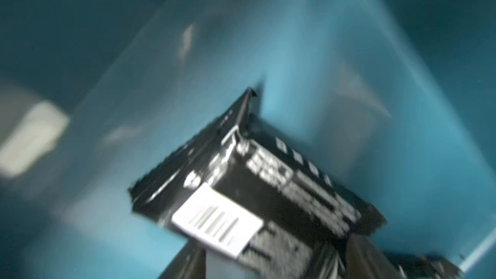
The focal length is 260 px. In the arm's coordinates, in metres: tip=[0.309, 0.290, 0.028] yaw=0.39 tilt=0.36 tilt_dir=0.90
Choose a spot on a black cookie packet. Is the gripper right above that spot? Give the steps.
Black cookie packet: pixel (260, 190)
Going straight down, the gripper lands at: (270, 248)
Error right in the image: about -0.003 m
Error up in the image: about 0.023 m
Image right, in the arm's axes = (cos(yaw), sin(yaw)) = (cos(0.39), sin(0.39)) = (0.925, 0.380)
Image up, in the arm's axes = (-sin(yaw), cos(yaw)) = (-0.380, 0.925)
Move = error right * image right + error up * image up = -0.003 * (0.925, 0.380) + 0.023 * (-0.380, 0.925) = (-0.012, 0.020) m
Target = tip + move = (0.309, 0.290) + (-0.012, 0.020) = (0.297, 0.310) m
Length of the move = sqrt((-0.012)^2 + 0.020^2) = 0.023 m
Lined up (within 0.02 m)? 0.023 >= 0.02, so no
